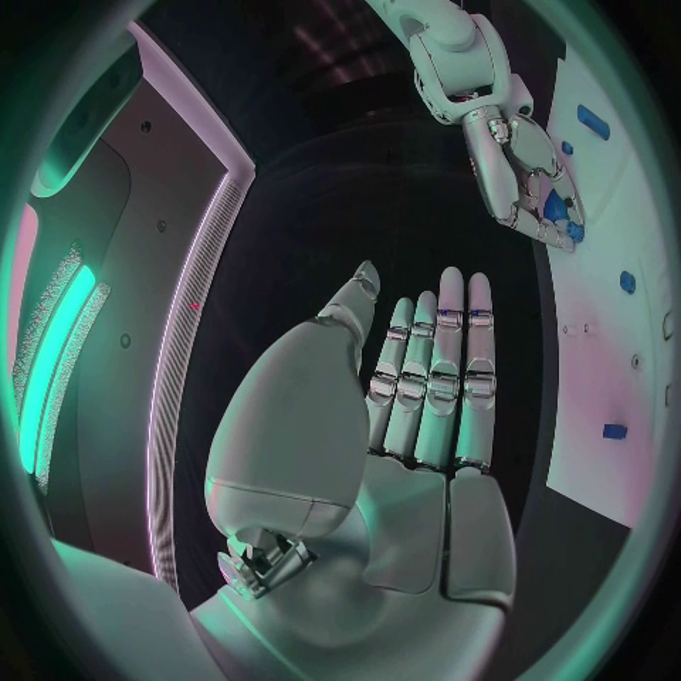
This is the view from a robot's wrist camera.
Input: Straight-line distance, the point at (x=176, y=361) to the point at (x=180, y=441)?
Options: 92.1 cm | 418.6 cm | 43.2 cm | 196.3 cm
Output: 43.2 cm
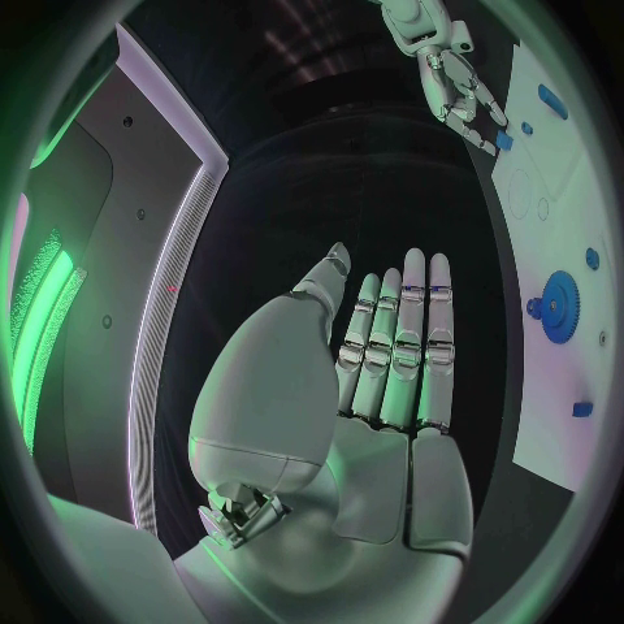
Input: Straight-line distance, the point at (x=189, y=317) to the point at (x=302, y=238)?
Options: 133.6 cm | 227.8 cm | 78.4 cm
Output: 78.4 cm
